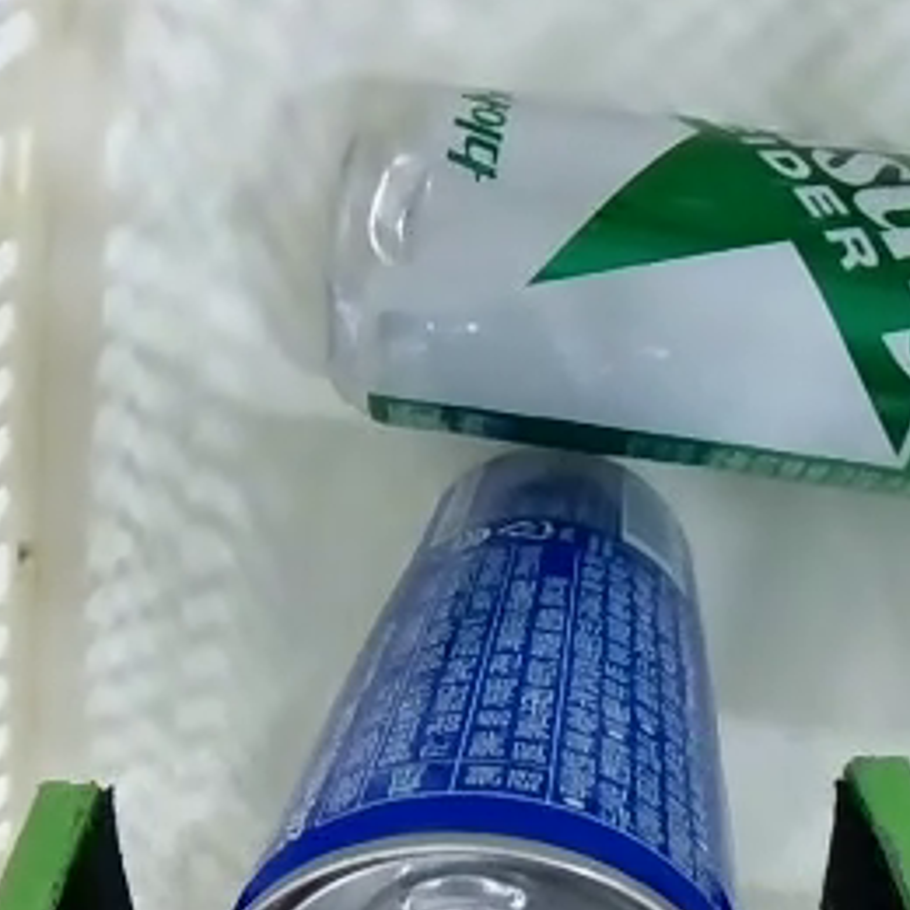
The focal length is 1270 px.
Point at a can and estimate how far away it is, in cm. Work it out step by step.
Location: (628, 285)
Edges: (763, 469), (808, 143)
Span in pixels = sqrt((808 - 763)**2 + (469 - 143)**2) = 329 px
True span ~ 4.7 cm
Depth = focal length * true span / span in pixels = 1270 * 4.7 / 329 = 18.1 cm
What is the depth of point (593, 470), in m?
0.206
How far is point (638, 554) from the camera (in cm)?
18.0
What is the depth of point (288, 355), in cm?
22.6
